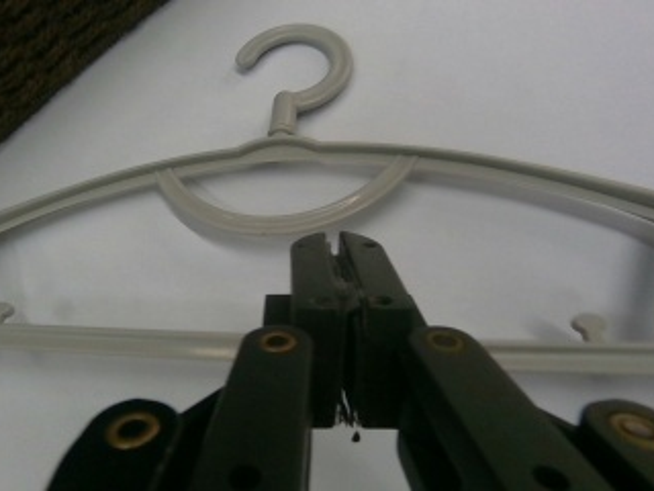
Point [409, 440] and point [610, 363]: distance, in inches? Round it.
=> approximately 4 in
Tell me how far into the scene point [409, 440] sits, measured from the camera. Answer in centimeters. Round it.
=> approximately 7 cm
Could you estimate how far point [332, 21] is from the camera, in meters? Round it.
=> approximately 0.25 m
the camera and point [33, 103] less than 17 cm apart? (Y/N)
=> N
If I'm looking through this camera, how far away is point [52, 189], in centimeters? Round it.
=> approximately 23 cm
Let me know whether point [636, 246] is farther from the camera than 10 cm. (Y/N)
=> Y
